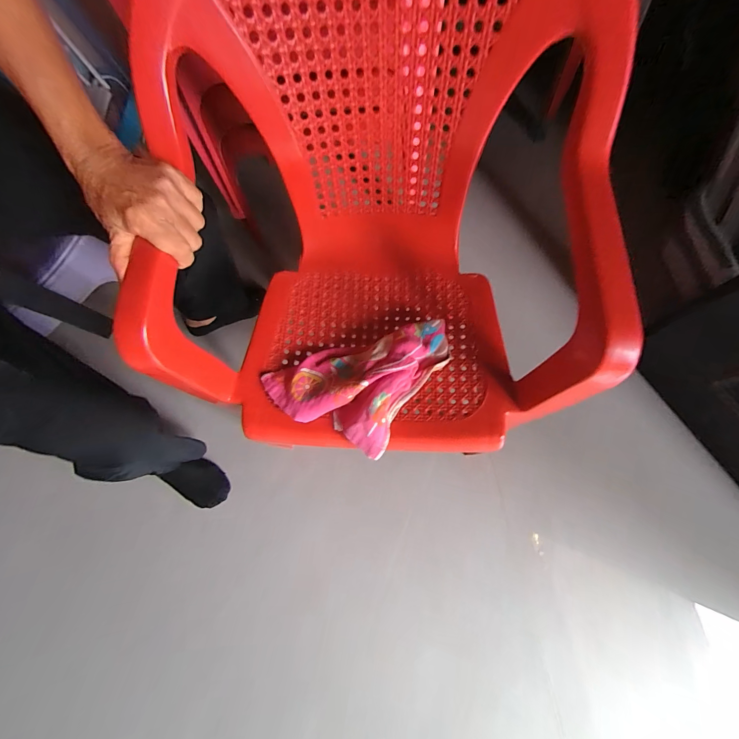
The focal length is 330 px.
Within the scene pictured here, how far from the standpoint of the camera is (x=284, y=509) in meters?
0.784

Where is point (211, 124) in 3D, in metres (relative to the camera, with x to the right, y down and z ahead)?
(-0.274, -0.427, 0.570)

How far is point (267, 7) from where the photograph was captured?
0.972ft

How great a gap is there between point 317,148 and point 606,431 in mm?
771

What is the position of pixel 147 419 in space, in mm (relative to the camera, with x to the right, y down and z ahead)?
(-316, 72, 469)

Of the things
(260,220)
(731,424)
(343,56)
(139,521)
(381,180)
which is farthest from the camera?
(260,220)

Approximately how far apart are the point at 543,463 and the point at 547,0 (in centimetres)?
73.8

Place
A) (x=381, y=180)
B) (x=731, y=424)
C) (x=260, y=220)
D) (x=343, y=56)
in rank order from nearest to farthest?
(x=343, y=56)
(x=381, y=180)
(x=731, y=424)
(x=260, y=220)

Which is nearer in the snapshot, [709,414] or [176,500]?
[709,414]

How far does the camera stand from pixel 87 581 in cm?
63.2

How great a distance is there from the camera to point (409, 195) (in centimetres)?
45.3

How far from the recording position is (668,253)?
2.635 ft

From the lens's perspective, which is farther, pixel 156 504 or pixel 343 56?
pixel 156 504

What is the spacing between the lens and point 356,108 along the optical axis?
36.8 centimetres

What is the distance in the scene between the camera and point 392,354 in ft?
1.394

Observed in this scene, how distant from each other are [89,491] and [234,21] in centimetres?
92.4

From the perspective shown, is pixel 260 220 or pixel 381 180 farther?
pixel 260 220

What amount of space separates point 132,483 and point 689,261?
4.612 ft

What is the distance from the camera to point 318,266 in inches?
20.13

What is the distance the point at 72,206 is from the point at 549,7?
0.663m

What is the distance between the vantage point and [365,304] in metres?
0.512

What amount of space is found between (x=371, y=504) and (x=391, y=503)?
4.8 cm

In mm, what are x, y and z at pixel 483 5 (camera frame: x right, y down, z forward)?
(99, -318, 285)
